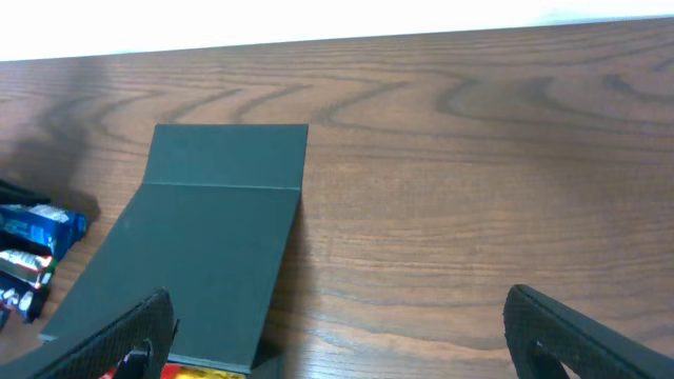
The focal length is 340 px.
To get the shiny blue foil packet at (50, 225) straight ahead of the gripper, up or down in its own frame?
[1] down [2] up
[1]
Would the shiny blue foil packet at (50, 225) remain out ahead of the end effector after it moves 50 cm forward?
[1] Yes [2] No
[2]
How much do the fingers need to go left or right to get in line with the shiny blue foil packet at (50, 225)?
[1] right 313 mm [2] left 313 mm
[2]
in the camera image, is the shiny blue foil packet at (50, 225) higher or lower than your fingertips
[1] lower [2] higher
[2]
